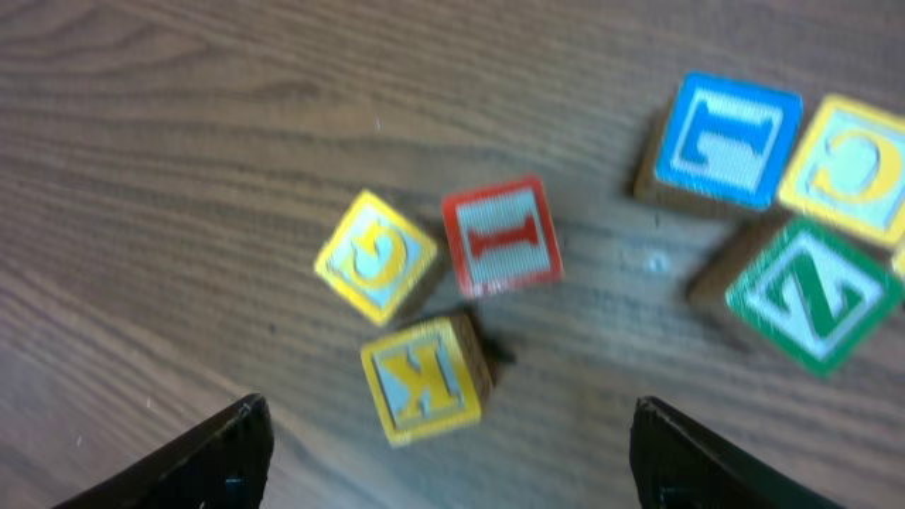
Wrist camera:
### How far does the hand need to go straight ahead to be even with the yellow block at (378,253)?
5.3cm

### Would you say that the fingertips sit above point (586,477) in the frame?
Yes

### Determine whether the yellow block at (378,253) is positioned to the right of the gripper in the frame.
No

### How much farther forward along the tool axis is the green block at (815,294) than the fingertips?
2.7cm

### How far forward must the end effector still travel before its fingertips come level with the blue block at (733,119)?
5.1cm

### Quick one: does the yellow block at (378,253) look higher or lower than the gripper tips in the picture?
Higher

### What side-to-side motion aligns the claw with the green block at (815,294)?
Right 9.1cm

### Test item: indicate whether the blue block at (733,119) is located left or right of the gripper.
Right

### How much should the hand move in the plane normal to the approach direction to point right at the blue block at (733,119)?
Right 7.4cm / up 5.3cm

